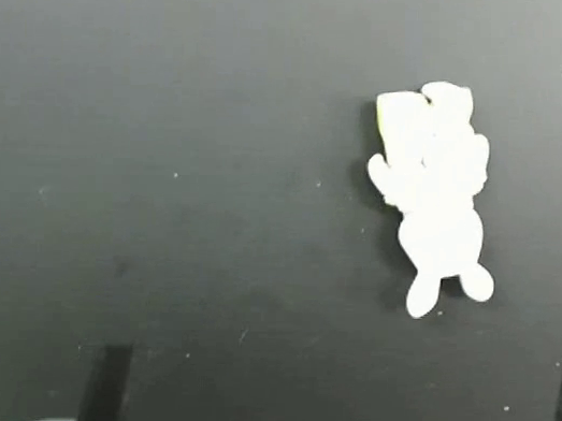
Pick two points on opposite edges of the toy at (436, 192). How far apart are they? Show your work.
Actual size ≈ 9.5 cm
Opposite edges: (410, 91), (463, 291)
Apparent size = √((463 − 410)² + (291 − 91)²) = 207 px
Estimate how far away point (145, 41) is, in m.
0.353
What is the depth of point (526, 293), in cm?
35.8
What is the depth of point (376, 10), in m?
0.337
